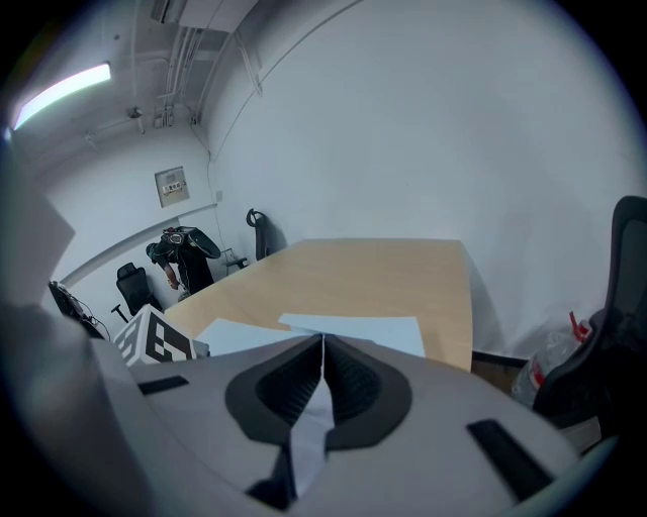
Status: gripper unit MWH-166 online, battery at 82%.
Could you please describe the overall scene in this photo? This is a wide-angle view of a white-walled room with a light wooden table, on which there are some white sheets and a box with a black-and-white pattern. A dark gripper in the foreground is holding a thin white piece of material. Several black office chairs stand around the room, and a person in dark clothing is bending over in the background.
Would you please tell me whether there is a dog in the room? No, there is no dog to be seen in the room.
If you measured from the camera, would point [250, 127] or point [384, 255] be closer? point [384, 255]
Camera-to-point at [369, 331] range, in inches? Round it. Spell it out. nine inches
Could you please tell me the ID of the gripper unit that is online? It is MWH-166.
